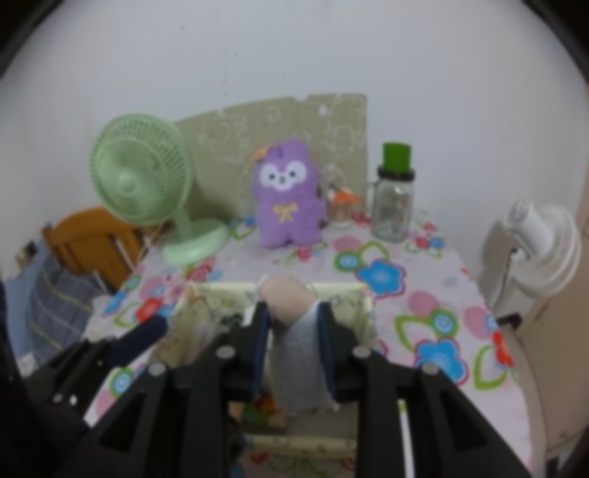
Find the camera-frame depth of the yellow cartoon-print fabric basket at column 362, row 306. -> approximately 7.8 inches
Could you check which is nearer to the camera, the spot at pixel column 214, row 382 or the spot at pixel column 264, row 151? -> the spot at pixel column 214, row 382
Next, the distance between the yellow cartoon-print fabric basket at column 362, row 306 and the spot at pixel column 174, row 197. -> approximately 13.1 inches
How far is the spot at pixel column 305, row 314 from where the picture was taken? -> approximately 4.6 inches
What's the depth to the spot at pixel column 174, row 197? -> approximately 13.5 inches
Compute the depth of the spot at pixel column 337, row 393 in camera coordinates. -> approximately 2.5 inches
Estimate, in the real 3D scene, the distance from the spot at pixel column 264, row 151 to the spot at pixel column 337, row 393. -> approximately 18.3 inches
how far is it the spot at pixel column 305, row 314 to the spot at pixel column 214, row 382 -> approximately 2.5 inches
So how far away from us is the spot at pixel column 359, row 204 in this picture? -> approximately 18.3 inches
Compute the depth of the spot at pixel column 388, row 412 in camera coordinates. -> approximately 1.9 inches
